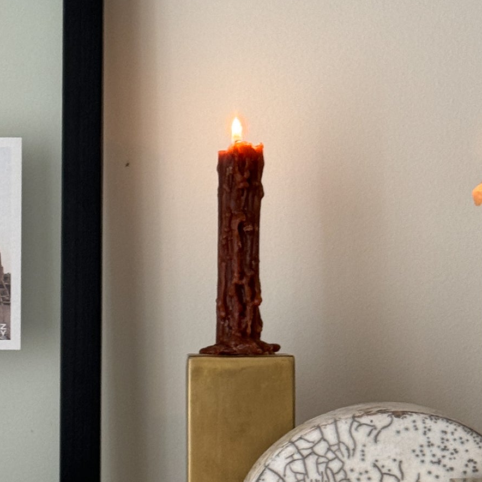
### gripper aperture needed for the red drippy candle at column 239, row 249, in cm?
around 2.0 cm

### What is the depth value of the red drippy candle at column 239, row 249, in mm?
around 902 mm

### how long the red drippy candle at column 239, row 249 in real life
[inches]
around 4.5 in

